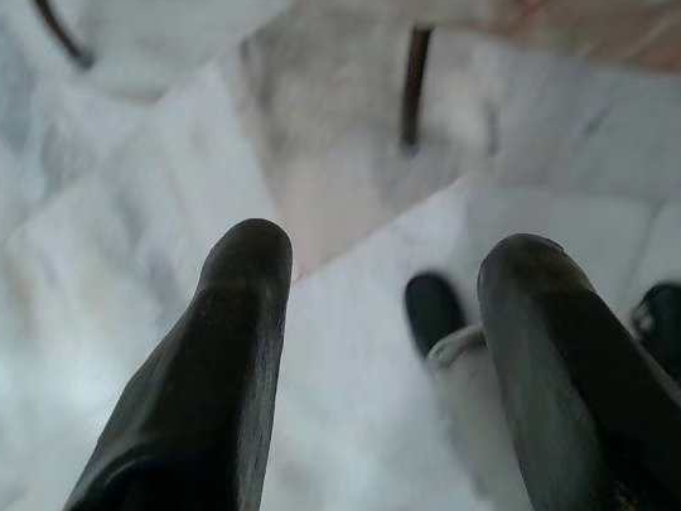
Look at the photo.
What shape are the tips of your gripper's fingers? The fingertips are rounded.
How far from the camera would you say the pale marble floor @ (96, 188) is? The depth is 27.8 inches.
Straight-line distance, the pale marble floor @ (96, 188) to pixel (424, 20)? Estimated: 21.0 inches.
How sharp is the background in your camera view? Blurry and out of focus.
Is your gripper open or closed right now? It is open, with a wide gap between the two fingers.
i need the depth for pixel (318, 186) 25.7 inches.
